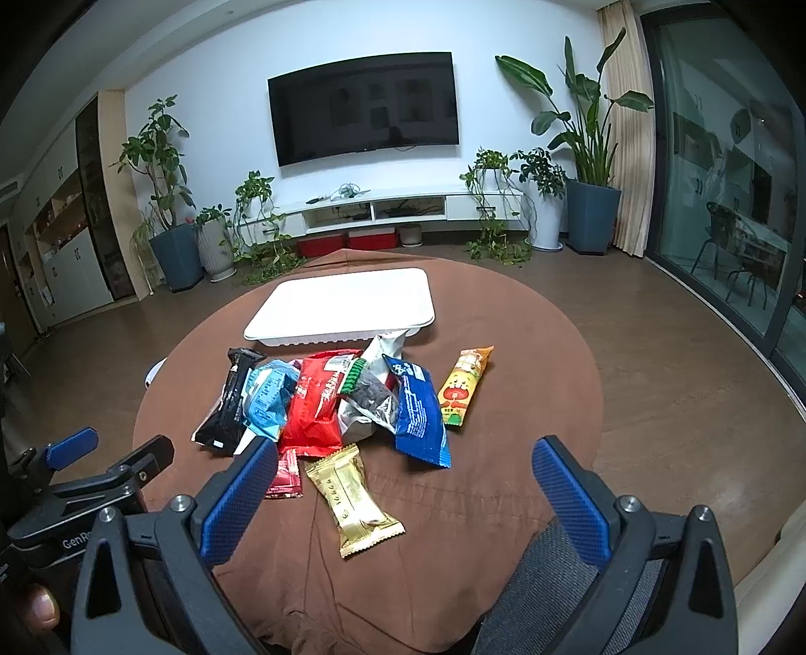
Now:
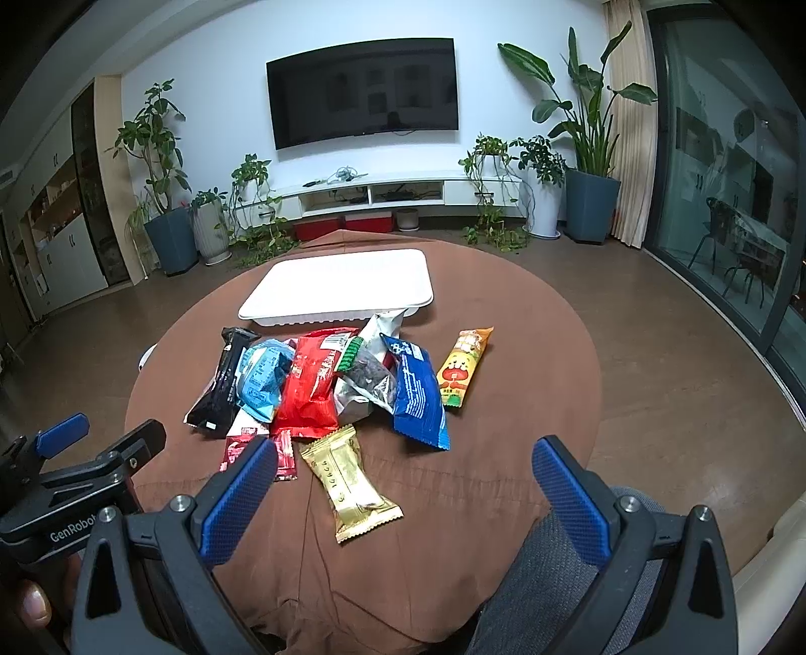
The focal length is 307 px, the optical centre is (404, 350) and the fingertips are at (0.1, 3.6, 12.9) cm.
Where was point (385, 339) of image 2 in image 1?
[387, 360]
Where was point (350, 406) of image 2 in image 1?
[354, 426]
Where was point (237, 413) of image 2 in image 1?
[244, 432]
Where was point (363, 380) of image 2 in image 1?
[366, 401]
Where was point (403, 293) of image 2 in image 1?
[405, 314]
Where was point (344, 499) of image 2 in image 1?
[348, 516]
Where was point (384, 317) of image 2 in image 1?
[386, 337]
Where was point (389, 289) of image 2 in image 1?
[391, 310]
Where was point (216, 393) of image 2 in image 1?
[223, 413]
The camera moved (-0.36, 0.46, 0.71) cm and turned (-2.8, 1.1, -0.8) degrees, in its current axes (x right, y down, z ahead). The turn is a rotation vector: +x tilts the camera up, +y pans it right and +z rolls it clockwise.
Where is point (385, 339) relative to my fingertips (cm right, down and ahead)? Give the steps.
Match in image 1: (387, 360)
Lens distortion: small
With the camera's turn undone = (387, 360) rotated by (2.8, -1.1, 0.8) degrees = (381, 345)
Parallax in y = 345 - 339 = 6 px, too small to triangulate
Depth ~ 25.8 cm
Right of the camera = (x - centre x) * depth / focal length = (385 - 404) * 25.8 / 307 = -1.6 cm
Down from the camera = (y - centre y) * depth / focal length = (339 - 350) * 25.8 / 307 = -0.9 cm
From the fingertips = (right, down, depth) - fingertips = (-1.6, -0.9, 25.8) - (0.1, 3.6, 12.9) = (-1.7, -4.5, 12.9) cm
Would closing now pinch that exact spot? no
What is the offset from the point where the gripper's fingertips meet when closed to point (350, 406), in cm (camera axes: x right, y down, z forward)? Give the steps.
Match in image 1: (354, 426)
Lens distortion: small
With the camera's turn undone = (354, 426) rotated by (2.8, -1.1, 0.8) degrees = (348, 410)
Parallax in y = 410 - 406 = 4 px, too small to triangulate
Depth ~ 21.0 cm
Right of the camera = (x - centre x) * depth / focal length = (350 - 404) * 21.0 / 307 = -3.7 cm
Down from the camera = (y - centre y) * depth / focal length = (406 - 350) * 21.0 / 307 = 3.8 cm
From the fingertips = (right, down, depth) - fingertips = (-3.7, 3.8, 21.0) - (0.1, 3.6, 12.9) = (-3.8, 0.2, 8.1) cm
Would closing now pinch that exact spot? no
